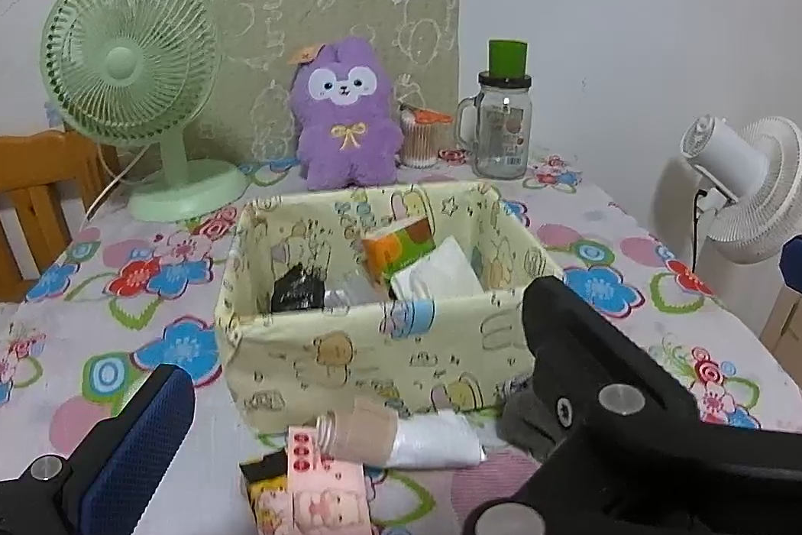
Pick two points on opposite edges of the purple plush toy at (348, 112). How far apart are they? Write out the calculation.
Actual size ≈ 12.5 cm
Endpoints: (297, 120), (389, 107)
Size in the image = sqrt((389 - 297)^2 + (120 - 107)^2) = 93 px
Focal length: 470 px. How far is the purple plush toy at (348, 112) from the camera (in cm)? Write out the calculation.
Depth = focal length * actual size / size in the image = 470 * 12.5 / 93 = 63.2 cm
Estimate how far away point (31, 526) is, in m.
0.050
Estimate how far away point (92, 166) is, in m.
0.642
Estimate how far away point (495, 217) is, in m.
0.348
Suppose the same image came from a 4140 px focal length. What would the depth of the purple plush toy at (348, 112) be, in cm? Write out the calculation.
Depth = focal length * actual size / size in the image = 4140 * 12.5 / 93 = 556.5 cm
